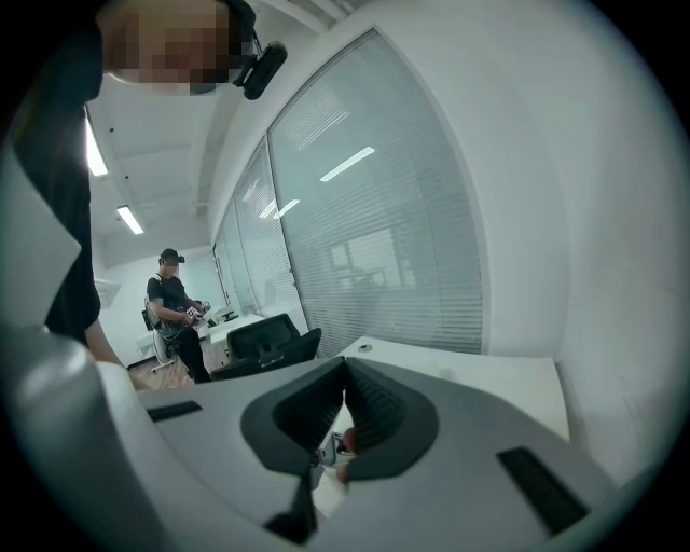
The camera is separated from the spot at (x=277, y=364) by 566 mm.
Looking through the camera, the spot at (x=470, y=237) is about 437 mm away.
Measured point to point, the spot at (x=470, y=237) and the spot at (x=234, y=216) are 2351 mm apart.
Looking through the camera, the spot at (x=306, y=321) is about 1154 mm away.
Looking through the camera, the spot at (x=376, y=328) is about 763 mm away.
Along the camera's viewing axis, the spot at (x=386, y=322) is 719 mm out.
